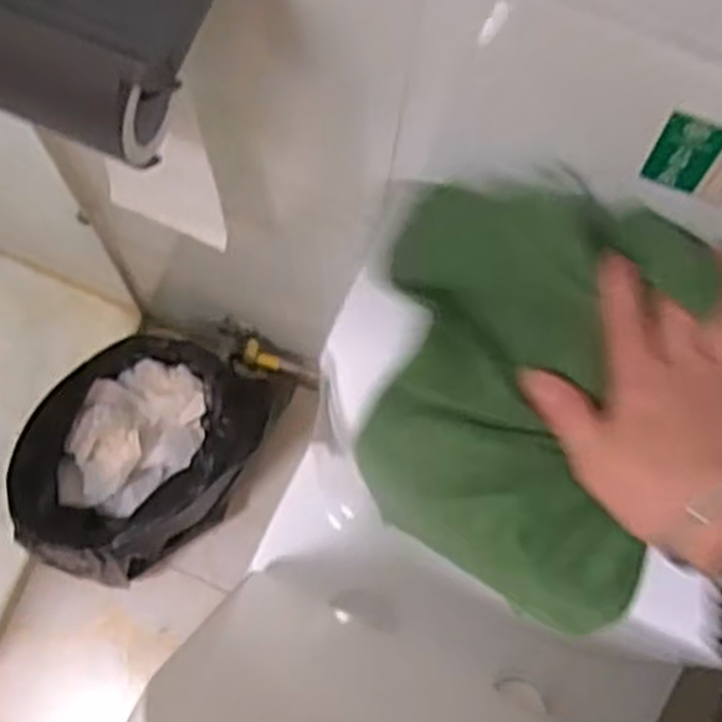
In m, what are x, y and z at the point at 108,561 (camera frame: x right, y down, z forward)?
(-0.242, 0.192, 0.865)

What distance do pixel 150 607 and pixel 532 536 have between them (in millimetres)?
647

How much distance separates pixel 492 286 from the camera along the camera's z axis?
1.597 ft

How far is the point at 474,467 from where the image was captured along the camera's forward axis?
0.47 meters

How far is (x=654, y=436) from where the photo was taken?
43.7cm

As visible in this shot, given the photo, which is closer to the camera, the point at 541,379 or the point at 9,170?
the point at 541,379

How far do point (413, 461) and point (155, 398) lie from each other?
51.1 centimetres

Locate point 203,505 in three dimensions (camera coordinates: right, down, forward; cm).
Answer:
(-15.2, 13.9, 87.9)

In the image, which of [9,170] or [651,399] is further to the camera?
[9,170]

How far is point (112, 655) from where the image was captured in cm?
99.2

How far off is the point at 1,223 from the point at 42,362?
0.490ft

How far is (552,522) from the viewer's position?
18.16 inches

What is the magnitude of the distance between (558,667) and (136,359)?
48.8 cm

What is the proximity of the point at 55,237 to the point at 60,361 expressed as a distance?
0.418 ft

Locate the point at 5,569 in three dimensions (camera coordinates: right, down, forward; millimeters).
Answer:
(-390, 228, 975)

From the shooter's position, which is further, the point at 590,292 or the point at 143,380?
the point at 143,380

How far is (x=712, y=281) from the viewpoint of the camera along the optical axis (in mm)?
491

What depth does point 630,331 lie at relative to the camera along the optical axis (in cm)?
47.3

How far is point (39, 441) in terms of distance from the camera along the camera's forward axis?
0.88 m

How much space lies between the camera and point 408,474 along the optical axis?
475 mm

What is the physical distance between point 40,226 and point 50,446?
234 mm
